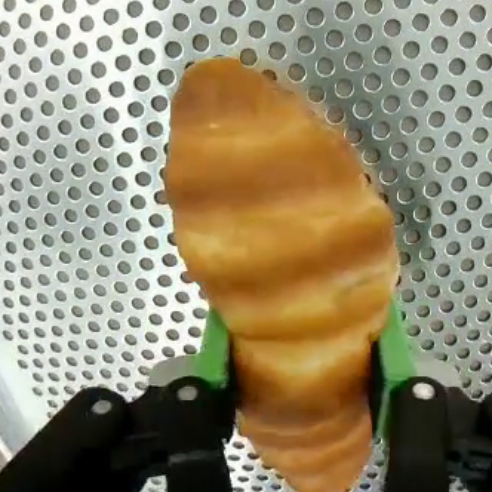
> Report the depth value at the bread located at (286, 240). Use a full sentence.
The bread located at (286, 240) sits 11.3cm from the camera.
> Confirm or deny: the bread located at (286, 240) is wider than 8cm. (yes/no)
no
